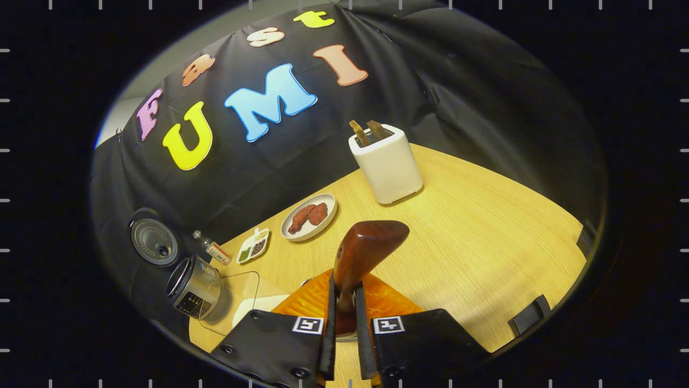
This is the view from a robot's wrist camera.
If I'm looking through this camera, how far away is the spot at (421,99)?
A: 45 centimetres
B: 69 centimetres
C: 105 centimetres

B

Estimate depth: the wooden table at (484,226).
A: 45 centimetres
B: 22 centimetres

B

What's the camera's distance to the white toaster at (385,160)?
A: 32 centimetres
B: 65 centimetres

A

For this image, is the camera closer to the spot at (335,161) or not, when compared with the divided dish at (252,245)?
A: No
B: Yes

A

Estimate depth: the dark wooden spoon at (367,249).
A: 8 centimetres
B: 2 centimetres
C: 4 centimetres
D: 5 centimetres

A

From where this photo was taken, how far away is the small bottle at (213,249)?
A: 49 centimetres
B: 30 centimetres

A

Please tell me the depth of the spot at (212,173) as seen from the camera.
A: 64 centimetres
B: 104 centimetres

A

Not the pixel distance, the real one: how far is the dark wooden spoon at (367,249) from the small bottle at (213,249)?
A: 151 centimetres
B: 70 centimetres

B

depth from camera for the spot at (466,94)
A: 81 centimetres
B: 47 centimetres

B

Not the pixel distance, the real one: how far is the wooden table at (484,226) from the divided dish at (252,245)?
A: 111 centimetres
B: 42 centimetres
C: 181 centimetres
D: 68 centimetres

D

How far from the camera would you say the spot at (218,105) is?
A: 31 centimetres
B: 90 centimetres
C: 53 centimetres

C

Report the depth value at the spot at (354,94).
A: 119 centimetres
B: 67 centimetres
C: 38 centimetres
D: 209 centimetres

B

